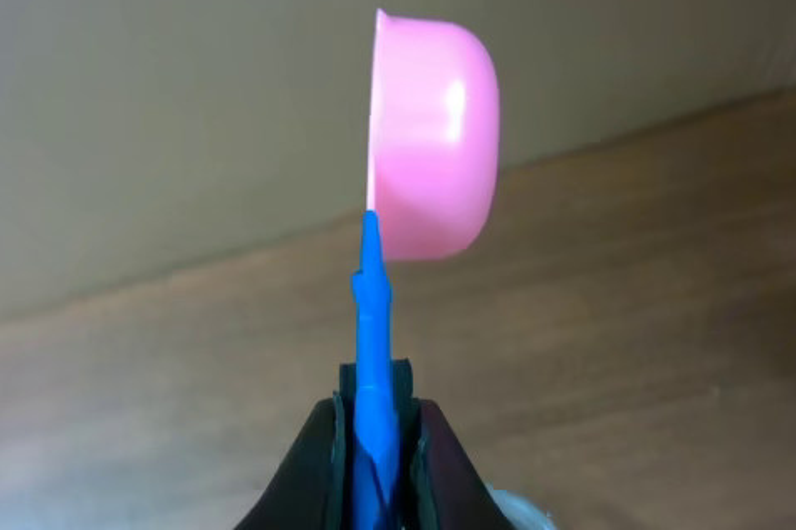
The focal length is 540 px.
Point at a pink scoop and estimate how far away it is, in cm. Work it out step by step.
Location: (432, 127)
Edge pixels: (369, 134), (498, 139)
Apparent span = √((498 - 369)² + (139 - 134)²) = 129 px
True span ≈ 3.4 cm
Depth = focal length · true span / apparent span = 540 · 3.4 / 129 = 14.2 cm
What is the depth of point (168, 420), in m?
0.446
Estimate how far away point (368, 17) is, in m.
0.400
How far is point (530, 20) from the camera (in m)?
0.429
